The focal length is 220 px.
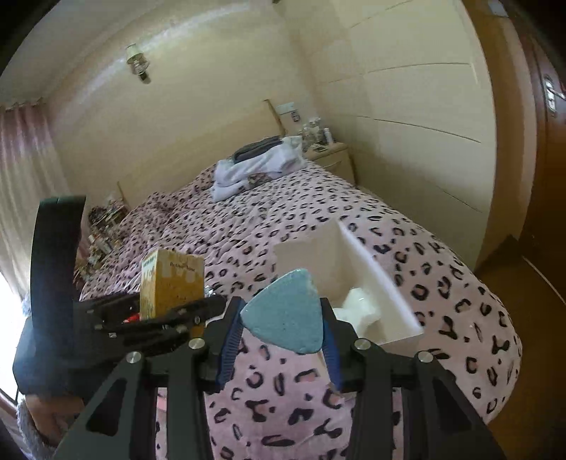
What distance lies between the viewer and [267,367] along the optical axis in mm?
343

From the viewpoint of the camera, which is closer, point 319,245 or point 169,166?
point 319,245

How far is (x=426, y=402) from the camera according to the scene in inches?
1.75

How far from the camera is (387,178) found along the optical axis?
1.270 metres

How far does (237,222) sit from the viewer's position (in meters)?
0.818

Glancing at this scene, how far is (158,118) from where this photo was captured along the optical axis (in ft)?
4.861

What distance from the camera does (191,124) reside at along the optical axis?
158.1 cm

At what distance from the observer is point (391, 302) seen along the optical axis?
0.200 meters

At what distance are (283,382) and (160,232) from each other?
108.9 cm

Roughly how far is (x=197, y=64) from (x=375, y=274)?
2.100 meters

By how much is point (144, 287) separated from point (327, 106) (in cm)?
196.3

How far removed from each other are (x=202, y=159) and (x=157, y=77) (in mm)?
956

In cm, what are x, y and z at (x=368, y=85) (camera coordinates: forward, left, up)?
(91.8, -51.5, 90.7)

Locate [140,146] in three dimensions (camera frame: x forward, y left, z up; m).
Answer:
(1.557, 1.270, 0.897)

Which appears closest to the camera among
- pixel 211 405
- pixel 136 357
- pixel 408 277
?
pixel 136 357

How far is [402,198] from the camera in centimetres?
119.8

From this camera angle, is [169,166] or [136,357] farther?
[169,166]
